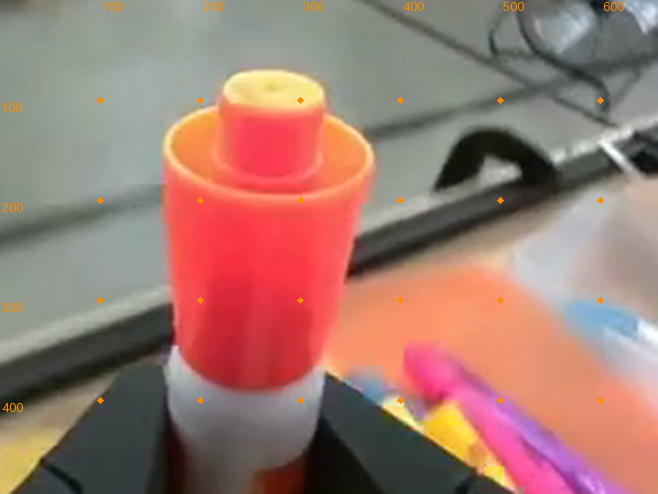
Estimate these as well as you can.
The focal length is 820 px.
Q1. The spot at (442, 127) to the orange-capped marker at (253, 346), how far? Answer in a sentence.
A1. The direct distance between the spot at (442, 127) and the orange-capped marker at (253, 346) works out to 103.8 inches.

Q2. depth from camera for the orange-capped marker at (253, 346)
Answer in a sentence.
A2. Looking through the camera, the orange-capped marker at (253, 346) is about 3.1 inches away.

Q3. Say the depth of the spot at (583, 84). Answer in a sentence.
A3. Along the camera's viewing axis, the spot at (583, 84) is 124.8 inches out.

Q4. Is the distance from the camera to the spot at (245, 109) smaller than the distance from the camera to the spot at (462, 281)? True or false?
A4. true

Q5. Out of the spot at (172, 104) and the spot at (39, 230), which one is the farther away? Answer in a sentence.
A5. In this photo, of the spot at (172, 104) and the spot at (39, 230), the more distant one is the spot at (172, 104).

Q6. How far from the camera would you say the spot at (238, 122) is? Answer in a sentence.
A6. As far as I can tell, the spot at (238, 122) is 2.8 inches from the camera.

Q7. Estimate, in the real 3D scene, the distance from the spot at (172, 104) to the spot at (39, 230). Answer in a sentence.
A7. Taking depth into account, the spot at (172, 104) and the spot at (39, 230) are 29.7 inches apart.

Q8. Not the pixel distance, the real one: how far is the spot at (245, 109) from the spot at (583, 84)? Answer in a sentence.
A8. The segment joining the spot at (245, 109) and the spot at (583, 84) has a length of 129.0 inches.

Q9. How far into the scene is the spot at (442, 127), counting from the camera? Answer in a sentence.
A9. The spot at (442, 127) appears at a camera distance of 104.9 inches.

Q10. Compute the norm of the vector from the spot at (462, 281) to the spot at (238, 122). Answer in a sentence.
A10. The distance of the spot at (462, 281) from the spot at (238, 122) is about 16.4 inches.

